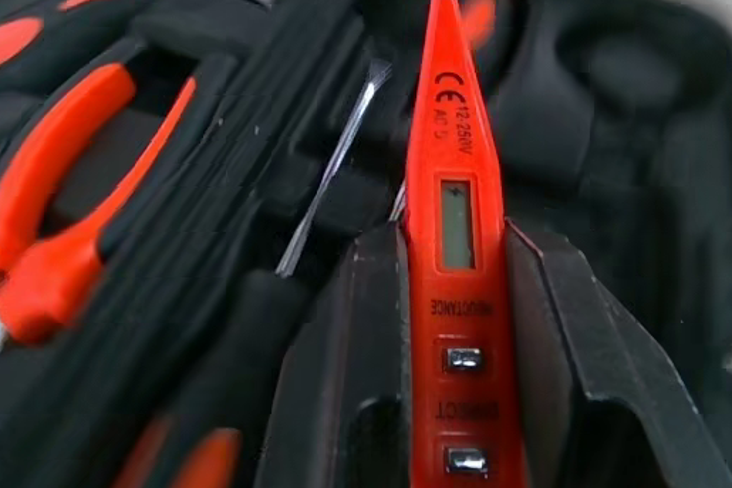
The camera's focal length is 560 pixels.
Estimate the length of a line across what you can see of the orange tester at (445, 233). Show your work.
Physical size ≈ 1.6 cm
Endpoints: (405, 234), (503, 232)
Size in pixels = sqrt((503 - 405)^2 + (234 - 232)^2) = 98 px
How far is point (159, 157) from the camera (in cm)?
14.7
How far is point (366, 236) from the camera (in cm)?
8.7
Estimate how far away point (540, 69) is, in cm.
17.8
